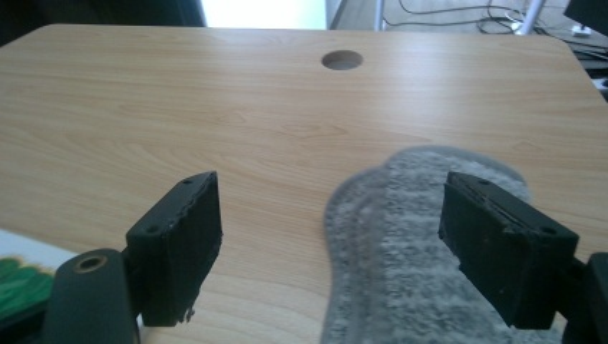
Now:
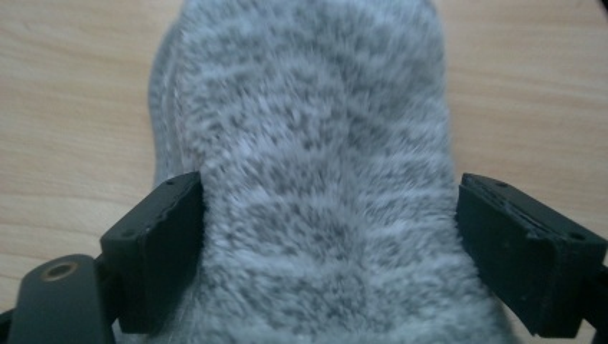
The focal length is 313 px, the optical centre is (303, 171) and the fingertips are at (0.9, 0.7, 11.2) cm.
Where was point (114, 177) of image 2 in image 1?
[299, 270]
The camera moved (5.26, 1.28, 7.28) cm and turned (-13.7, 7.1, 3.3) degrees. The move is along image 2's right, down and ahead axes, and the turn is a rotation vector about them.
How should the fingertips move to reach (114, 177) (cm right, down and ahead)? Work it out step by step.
In image 1: (299, 270)
Lens distortion: small
Without the rotation = (299, 270) rotated by (13.7, -7.1, -3.3) degrees = (264, 194)
Disparity in x = 264 - 114 = 150 px
Pixels from centre = 264 - 303 = -39 px
Depth = (focal length * move right - pixels from centre * move ahead) / disparity = (313 * 5.26 - (-39) * 7.28) / 150 = (1646.38 - (-283.92)) / 150 = 1930.3 / 150 = 12.9 cm
Right of the camera = (x - centre x) * depth / focal length = (114 - 303) * 12.9 / 313 = -7.8 cm
Down from the camera = (y - centre y) * depth / focal length = (177 - 171) * 12.9 / 313 = 0.2 cm
Offset = (right, down, depth) - fingertips = (-7.8, 0.2, 12.9) - (0.9, 0.7, 11.2) = (-8.7, -0.5, 1.7) cm
Between the fingers? no
